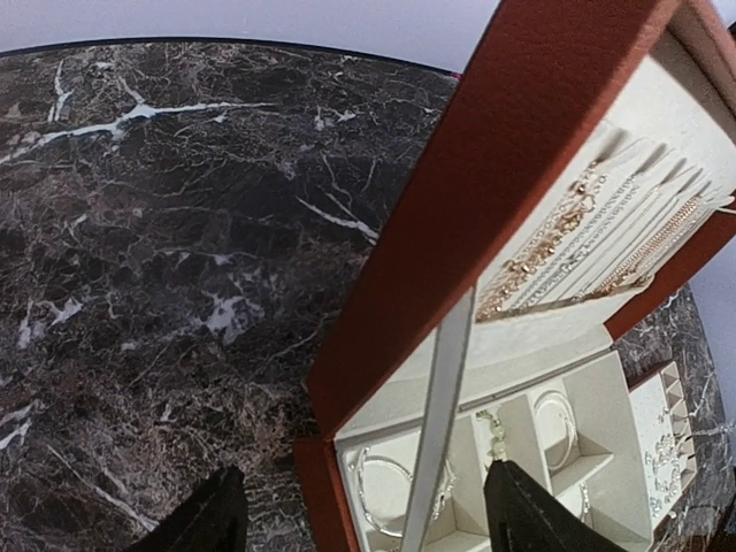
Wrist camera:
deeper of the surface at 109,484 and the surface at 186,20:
the surface at 186,20
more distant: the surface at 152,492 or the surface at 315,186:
the surface at 315,186
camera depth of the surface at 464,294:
78 millimeters
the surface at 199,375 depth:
193 millimeters
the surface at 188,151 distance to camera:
239 millimeters
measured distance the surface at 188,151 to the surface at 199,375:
147 millimeters
